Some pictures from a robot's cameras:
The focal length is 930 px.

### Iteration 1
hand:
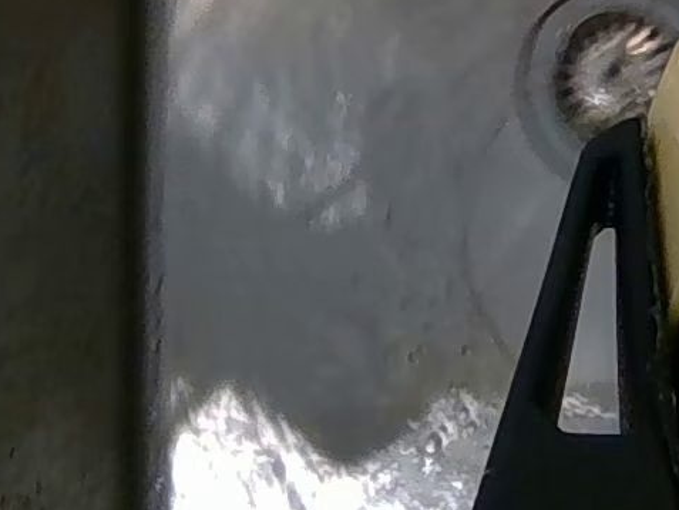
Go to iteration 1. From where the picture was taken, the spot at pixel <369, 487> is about 413 mm away.
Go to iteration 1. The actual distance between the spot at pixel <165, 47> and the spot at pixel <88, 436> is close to 180 mm.

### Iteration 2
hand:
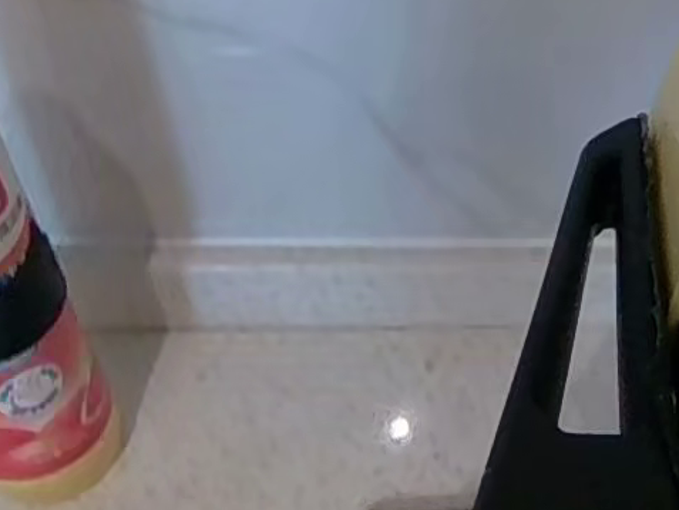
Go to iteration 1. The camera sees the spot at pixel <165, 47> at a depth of 448 mm.

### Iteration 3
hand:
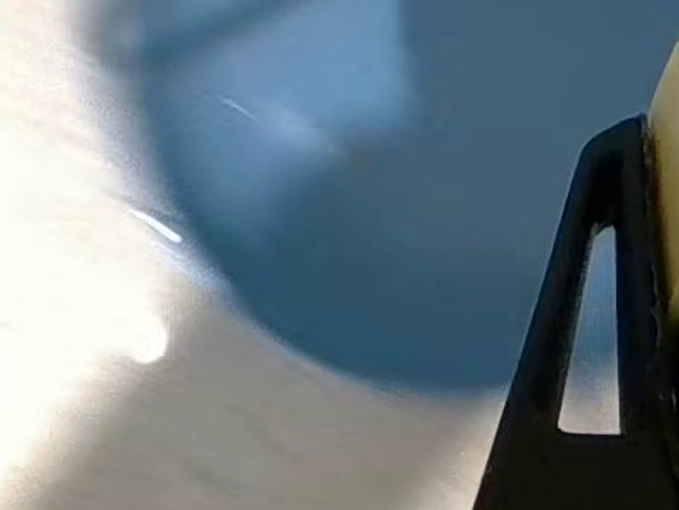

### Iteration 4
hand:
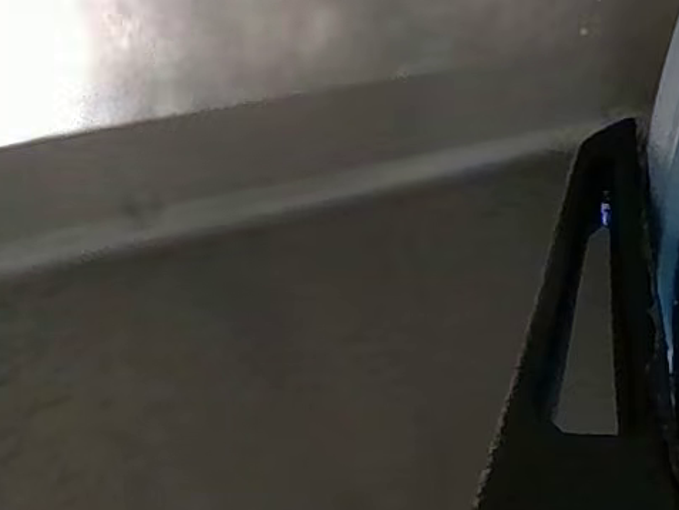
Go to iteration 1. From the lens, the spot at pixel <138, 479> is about 419 mm away.

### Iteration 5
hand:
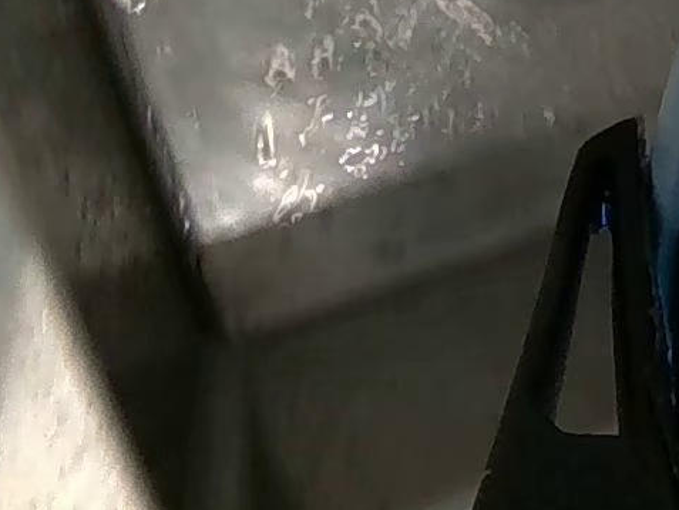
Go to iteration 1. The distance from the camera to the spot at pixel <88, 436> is 366 mm.
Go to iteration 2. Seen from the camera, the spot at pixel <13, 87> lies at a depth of 432 mm.
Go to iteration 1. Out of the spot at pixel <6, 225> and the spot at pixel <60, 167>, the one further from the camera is the spot at pixel <60, 167>.
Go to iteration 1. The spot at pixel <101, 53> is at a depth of 403 mm.
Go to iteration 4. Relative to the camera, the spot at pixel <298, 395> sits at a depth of 358 mm.
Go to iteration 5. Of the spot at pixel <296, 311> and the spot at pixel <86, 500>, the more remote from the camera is the spot at pixel <296, 311>.
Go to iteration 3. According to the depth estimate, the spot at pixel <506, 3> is 285 mm from the camera.
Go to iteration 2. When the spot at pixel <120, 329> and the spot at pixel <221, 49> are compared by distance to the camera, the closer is the spot at pixel <221, 49>.
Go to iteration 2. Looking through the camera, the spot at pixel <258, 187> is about 454 mm away.
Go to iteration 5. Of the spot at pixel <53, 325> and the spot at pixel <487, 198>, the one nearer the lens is the spot at pixel <53, 325>.
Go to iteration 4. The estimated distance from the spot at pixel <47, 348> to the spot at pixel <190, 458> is 73 mm.
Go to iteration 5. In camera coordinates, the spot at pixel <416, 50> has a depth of 454 mm.
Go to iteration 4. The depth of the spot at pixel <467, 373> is 367 mm.
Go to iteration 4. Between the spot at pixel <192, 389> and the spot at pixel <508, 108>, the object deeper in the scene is the spot at pixel <508, 108>.
